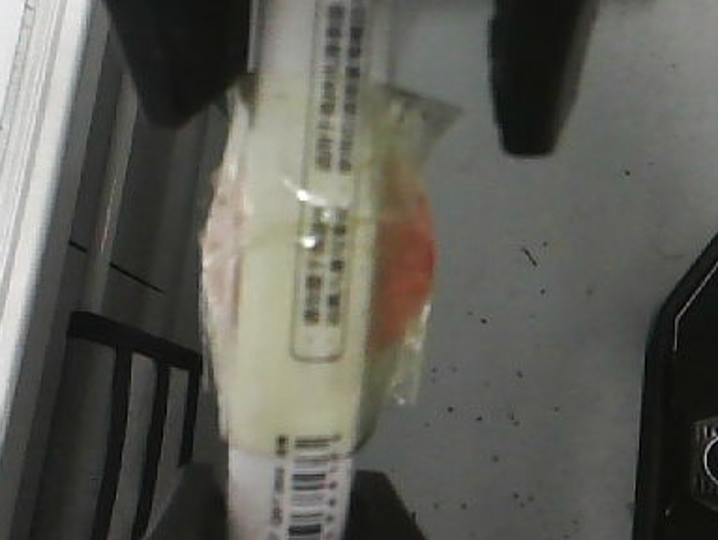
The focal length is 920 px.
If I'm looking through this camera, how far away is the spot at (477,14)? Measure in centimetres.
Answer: 117.5 cm
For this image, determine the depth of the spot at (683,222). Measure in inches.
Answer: 41.9 in
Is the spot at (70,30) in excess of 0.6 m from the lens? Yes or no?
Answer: no
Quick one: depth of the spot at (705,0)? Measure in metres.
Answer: 1.125 m
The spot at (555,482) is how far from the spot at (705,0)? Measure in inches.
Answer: 23.0 in
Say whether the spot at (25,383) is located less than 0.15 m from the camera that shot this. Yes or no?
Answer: no
